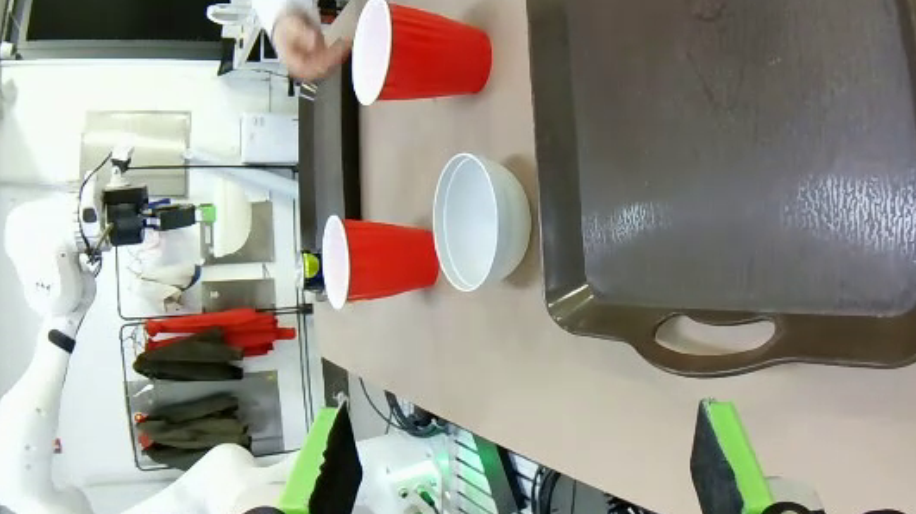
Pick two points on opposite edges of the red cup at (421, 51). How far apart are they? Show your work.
Actual size ≈ 7.6 cm
Endpoints: (421, 11), (421, 97)
Size in the image = 97 - 11 = 86 px
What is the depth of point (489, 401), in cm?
58.3
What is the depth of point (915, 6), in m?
0.208
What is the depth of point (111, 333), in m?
3.461
